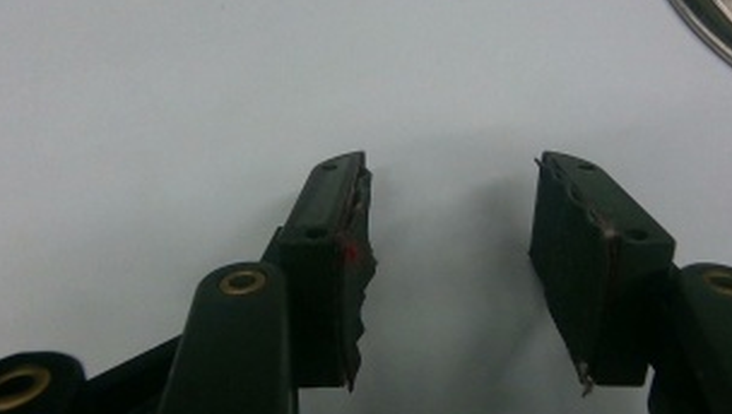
From the viewpoint of this photo, pixel x=111, y=39 is 15 centimetres away.
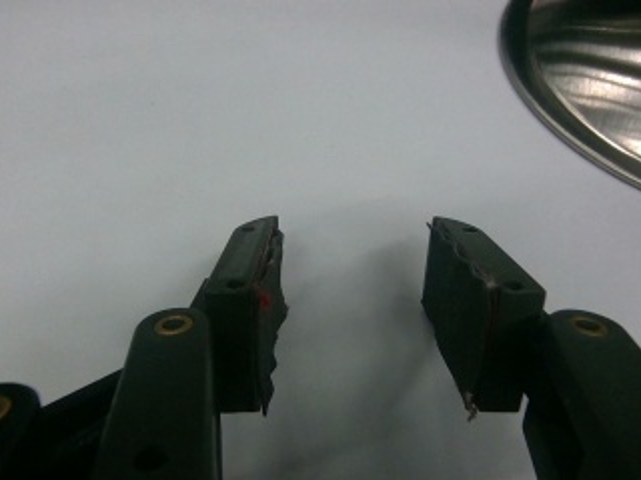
From the viewpoint of this photo, pixel x=309, y=421 is 10 centimetres away.
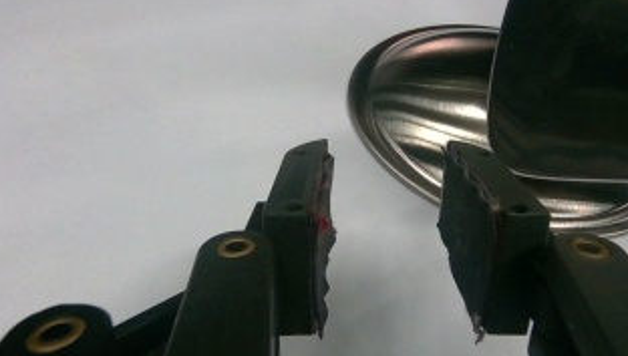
From the viewpoint of this photo, pixel x=264, y=234 is 7 centimetres away.
